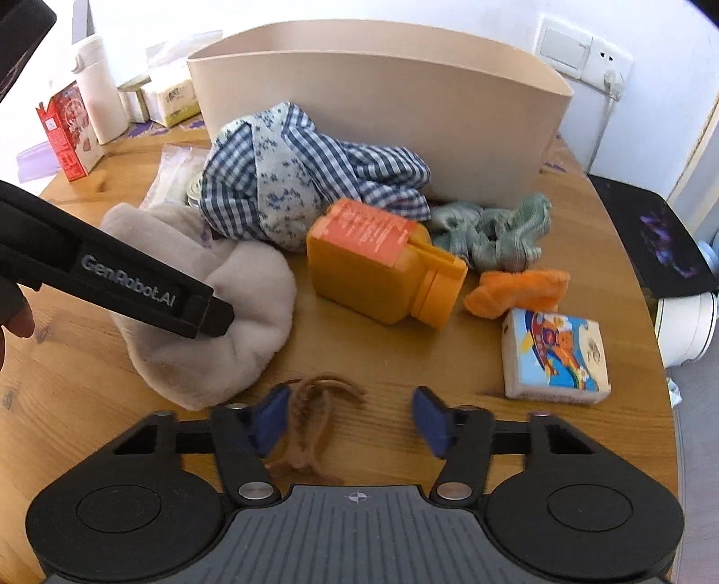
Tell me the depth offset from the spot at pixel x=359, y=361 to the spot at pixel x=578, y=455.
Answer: -11.8 cm
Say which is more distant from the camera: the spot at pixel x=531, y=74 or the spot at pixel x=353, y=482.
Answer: The spot at pixel x=531, y=74
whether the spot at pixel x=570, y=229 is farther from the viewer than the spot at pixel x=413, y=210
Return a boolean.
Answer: True
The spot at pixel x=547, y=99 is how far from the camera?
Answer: 14.8 cm
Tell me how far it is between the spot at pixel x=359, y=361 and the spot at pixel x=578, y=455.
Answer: 12.8 cm
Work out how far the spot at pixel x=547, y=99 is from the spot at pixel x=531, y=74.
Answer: 15.0 cm
